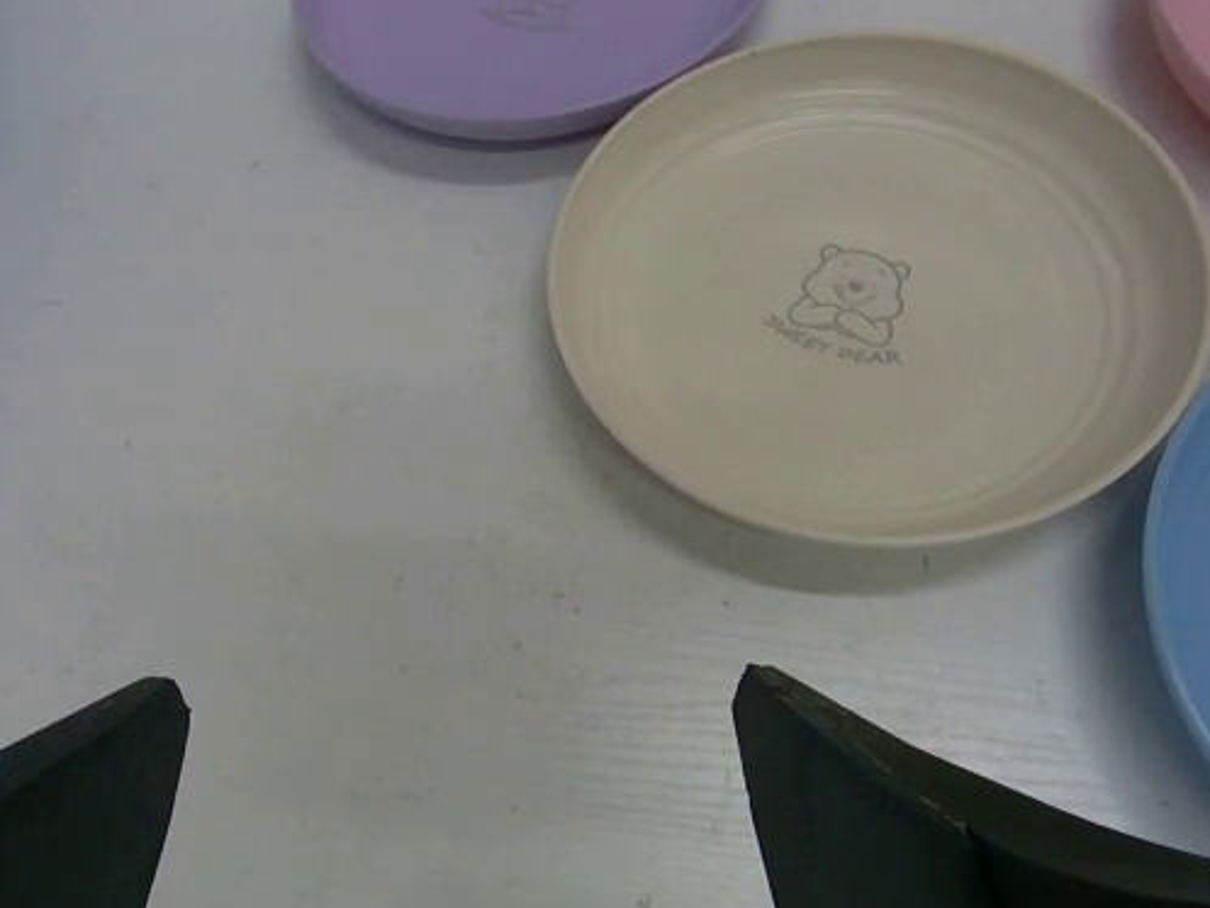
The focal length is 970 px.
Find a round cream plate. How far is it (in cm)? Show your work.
Position in the image: (880, 283)
Endpoints: (551, 290), (1208, 290)
Apparent span = 1208 - 551 = 657 px
Real span ≈ 20.1 cm
Depth = focal length · real span / apparent span = 970 · 20.1 / 657 = 29.7 cm
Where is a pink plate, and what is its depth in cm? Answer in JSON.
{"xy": [1208, 20], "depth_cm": 33.3}
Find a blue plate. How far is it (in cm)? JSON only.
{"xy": [1203, 551], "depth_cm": 26.7}
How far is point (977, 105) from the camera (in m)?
0.34
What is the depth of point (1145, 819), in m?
0.25
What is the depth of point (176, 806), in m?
0.29
